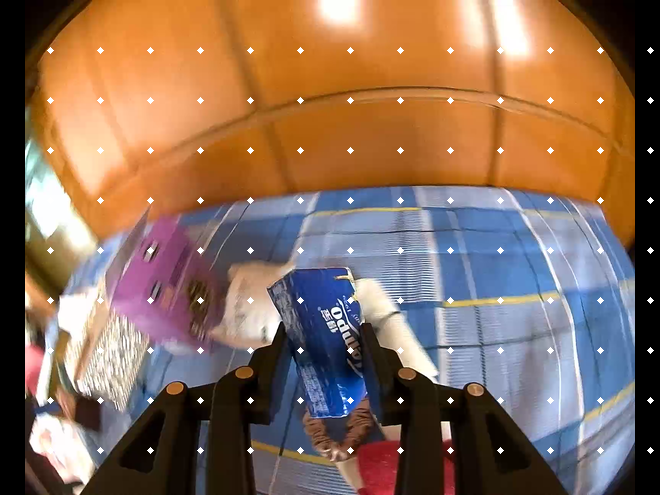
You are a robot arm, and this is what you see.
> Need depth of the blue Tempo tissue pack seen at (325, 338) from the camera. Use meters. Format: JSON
{"value_m": 0.10}
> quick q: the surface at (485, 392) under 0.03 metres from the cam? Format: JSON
{"value": false}
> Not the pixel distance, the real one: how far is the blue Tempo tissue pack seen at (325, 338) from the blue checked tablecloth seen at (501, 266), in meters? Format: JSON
{"value_m": 0.26}
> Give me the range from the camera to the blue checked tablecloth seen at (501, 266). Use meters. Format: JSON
{"value_m": 0.23}
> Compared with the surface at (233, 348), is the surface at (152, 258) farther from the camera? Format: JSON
{"value": false}
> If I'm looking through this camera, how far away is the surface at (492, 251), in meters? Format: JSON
{"value_m": 0.25}
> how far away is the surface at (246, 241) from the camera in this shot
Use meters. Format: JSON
{"value_m": 0.36}
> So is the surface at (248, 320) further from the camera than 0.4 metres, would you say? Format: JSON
{"value": false}
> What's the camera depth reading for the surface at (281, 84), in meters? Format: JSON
{"value_m": 0.28}
